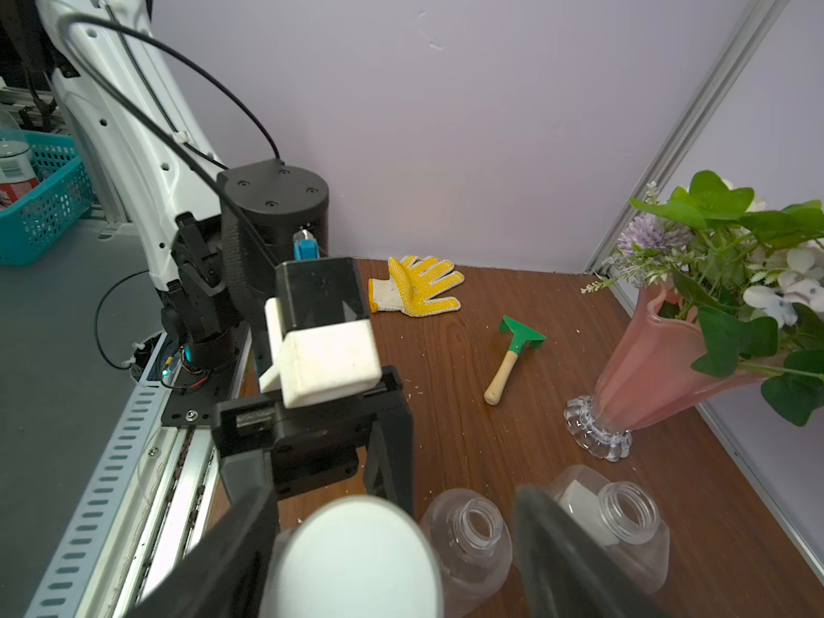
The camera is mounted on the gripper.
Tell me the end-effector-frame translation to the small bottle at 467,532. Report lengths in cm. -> 6.1 centimeters right / 16.1 centimeters down / 9.7 centimeters forward.
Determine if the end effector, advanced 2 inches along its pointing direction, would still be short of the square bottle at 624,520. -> Yes.
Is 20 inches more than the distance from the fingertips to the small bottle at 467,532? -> Yes.
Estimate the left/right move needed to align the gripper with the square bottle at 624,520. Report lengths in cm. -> 19.4 centimeters right.
